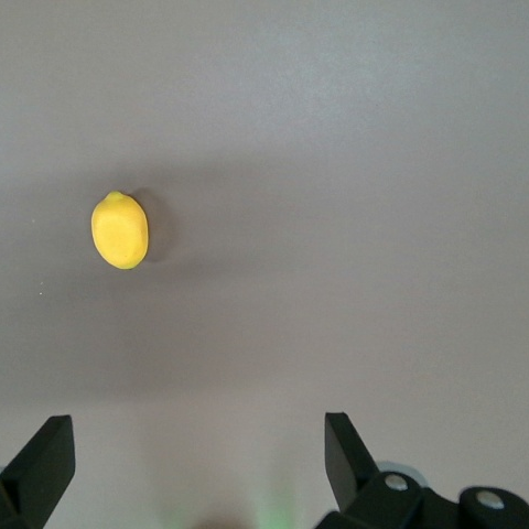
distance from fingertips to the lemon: 13.7 in.
